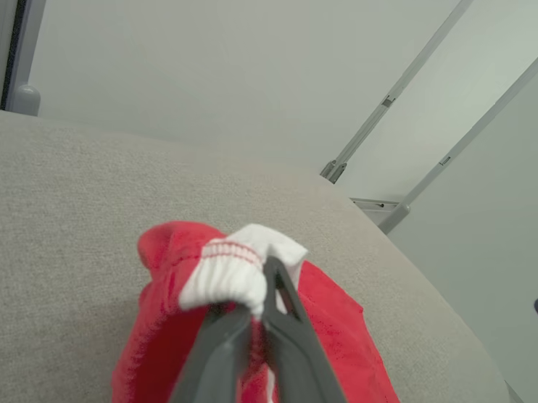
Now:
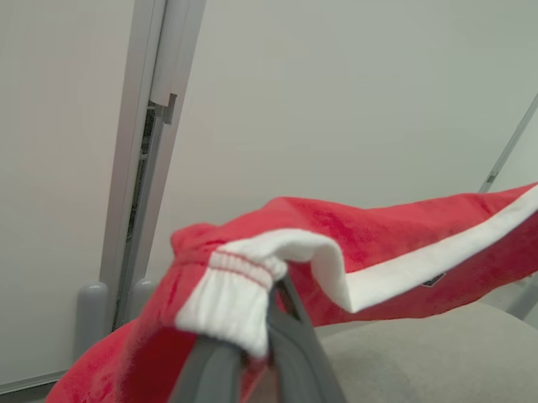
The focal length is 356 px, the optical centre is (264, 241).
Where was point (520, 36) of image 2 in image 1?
out of view
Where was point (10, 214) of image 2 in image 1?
out of view
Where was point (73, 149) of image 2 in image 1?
out of view
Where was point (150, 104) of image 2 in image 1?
out of view
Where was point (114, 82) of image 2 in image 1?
out of view
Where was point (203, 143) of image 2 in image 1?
out of view
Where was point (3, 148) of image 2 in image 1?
out of view
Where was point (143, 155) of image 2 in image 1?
out of view
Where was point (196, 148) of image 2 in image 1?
out of view
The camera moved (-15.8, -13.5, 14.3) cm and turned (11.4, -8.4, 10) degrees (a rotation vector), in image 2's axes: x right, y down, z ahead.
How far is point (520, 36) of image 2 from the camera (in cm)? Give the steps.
Match in image 1: out of view, so can't triangulate
Depth by eye ~ 76.7 cm
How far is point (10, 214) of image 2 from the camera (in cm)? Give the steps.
Match in image 1: out of view, so can't triangulate
Depth by eye ~ 38.8 cm
